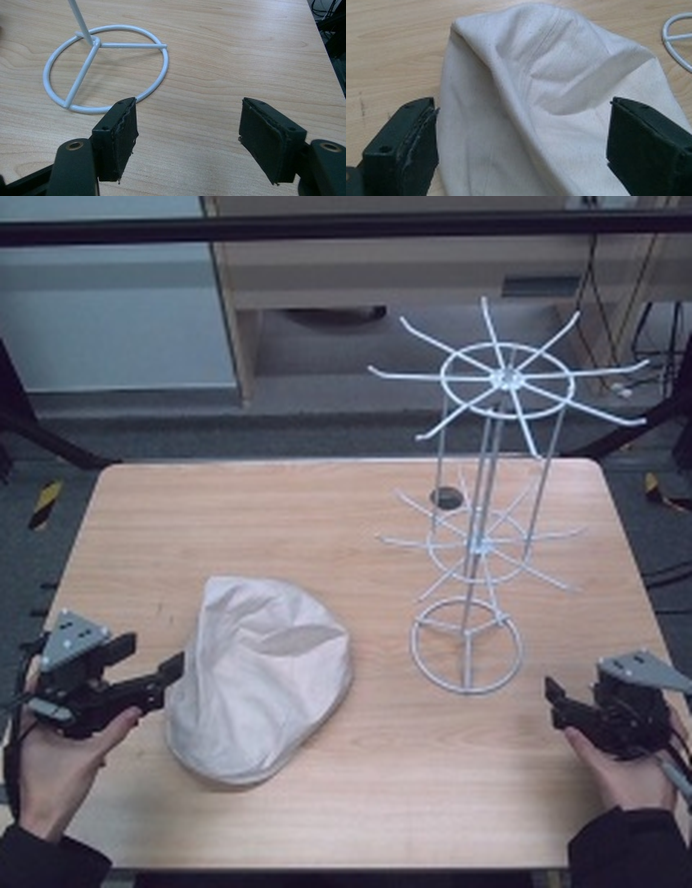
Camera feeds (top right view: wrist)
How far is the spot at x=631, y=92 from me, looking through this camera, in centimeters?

Approximately 27.5 centimeters.

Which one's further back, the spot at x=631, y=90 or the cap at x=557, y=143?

The farther one is the spot at x=631, y=90.

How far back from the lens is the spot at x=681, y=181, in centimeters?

Looks like 7.3 centimeters.

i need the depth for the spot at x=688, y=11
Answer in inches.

17.0 inches or so.

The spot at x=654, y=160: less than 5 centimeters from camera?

no

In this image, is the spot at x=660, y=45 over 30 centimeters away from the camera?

yes

